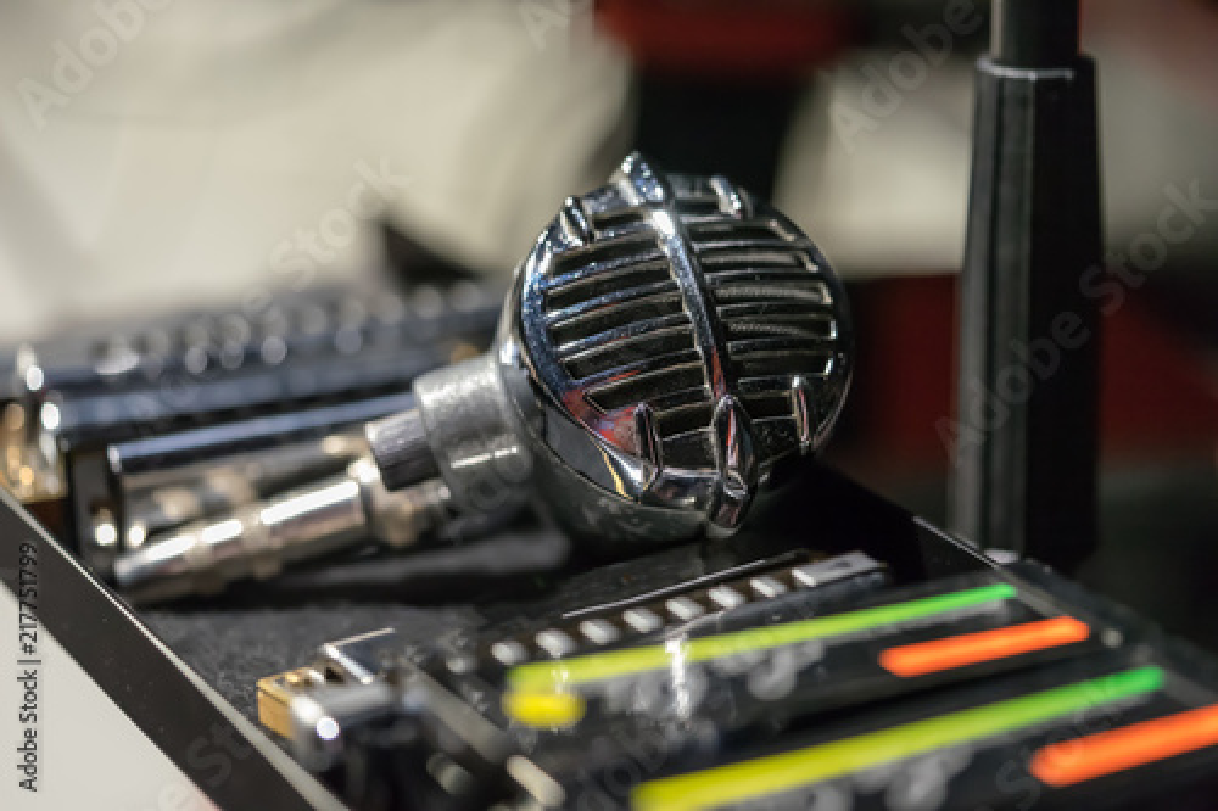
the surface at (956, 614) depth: 16.1 inches
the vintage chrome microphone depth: 16.5 inches
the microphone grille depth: 16.7 inches
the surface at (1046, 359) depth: 18.6 inches
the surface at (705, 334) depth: 16.6 inches
